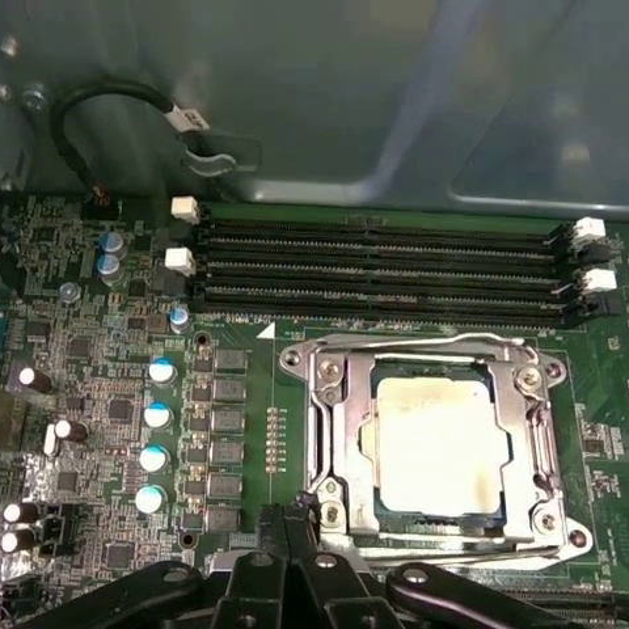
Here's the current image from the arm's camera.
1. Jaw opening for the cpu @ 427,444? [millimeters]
49mm
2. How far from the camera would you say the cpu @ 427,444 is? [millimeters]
170mm
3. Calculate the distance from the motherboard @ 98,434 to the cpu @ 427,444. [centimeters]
11.0cm
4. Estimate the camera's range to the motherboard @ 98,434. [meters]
0.176m
